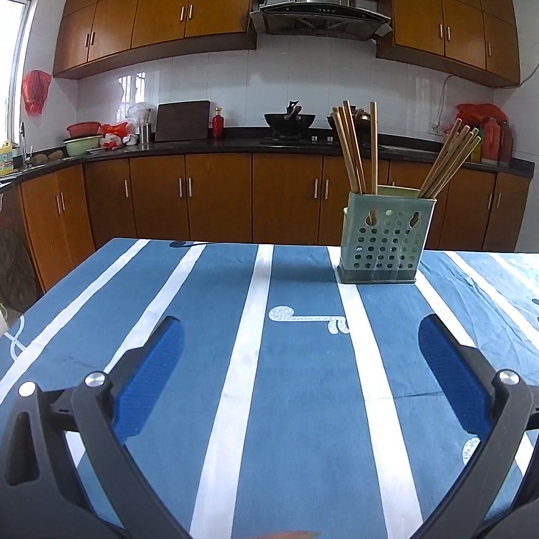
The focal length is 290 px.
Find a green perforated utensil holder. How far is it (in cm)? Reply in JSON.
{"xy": [384, 229], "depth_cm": 41.0}
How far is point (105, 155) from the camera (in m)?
1.412
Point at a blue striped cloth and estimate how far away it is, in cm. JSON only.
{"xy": [302, 409], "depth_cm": 22.2}
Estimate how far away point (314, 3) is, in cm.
122.2
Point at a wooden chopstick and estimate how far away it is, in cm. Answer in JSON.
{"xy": [345, 150], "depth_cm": 33.7}
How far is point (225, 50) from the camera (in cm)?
171.0
